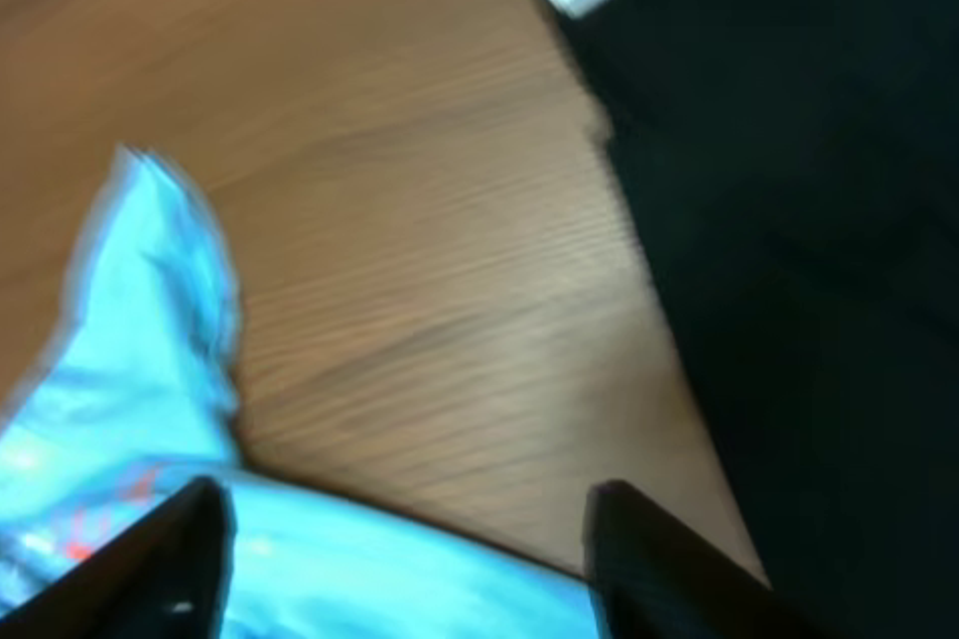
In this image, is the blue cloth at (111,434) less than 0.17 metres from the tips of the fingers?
No

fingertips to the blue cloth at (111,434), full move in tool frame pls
Left: 0.157 metres, then down: 0.149 metres, then forward: 0.204 metres

